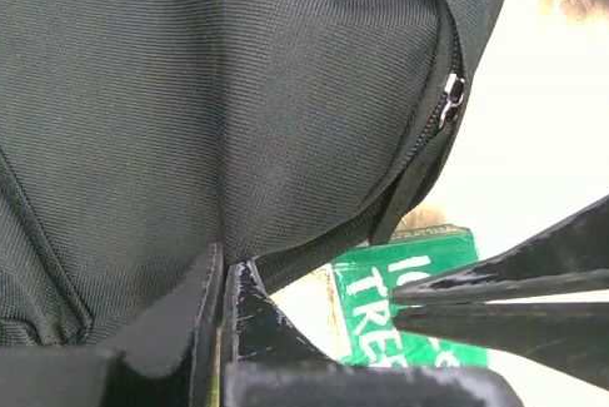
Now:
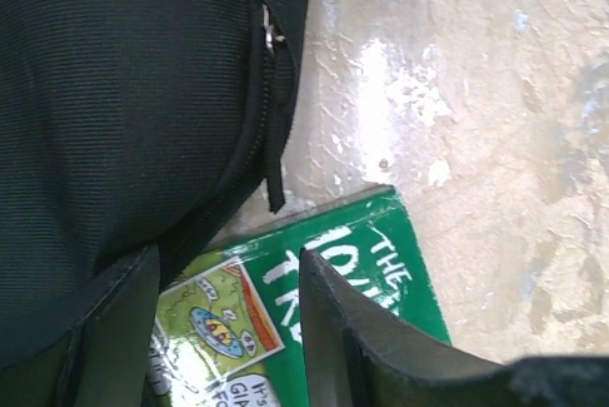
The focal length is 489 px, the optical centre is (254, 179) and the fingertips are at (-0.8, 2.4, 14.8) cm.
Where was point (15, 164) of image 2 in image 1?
[173, 140]
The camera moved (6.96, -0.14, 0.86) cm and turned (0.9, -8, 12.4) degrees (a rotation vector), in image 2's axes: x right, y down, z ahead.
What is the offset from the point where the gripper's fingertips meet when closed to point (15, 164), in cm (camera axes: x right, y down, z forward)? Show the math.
In image 1: (173, 140)
Lens distortion: small
With the camera's turn undone = (173, 140) rotated by (-0.9, 8, -12.4) degrees = (236, 159)
Disparity in x = 236 - 15 = 221 px
Pixels from centre = 236 - 254 = -18 px
Depth = (focal length × move right - pixels from centre × move ahead) / disparity = (489 × 6.96 - (-18) × 0.86) / 221 = (3403.44 - (-15.48)) / 221 = 3418.92 / 221 = 15.5 cm
Right of the camera = (x - centre x) × depth / focal length = (15 - 254) × 15.5 / 489 = -7.6 cm
Down from the camera = (y - centre y) × depth / focal length = (164 - 179) × 15.5 / 489 = -0.5 cm
From the fingertips = (right, down, depth) - fingertips = (-7.6, -0.5, 15.5) - (-0.8, 2.4, 14.8) = (-6.8, -2.9, 0.7) cm
Between the fingers? no
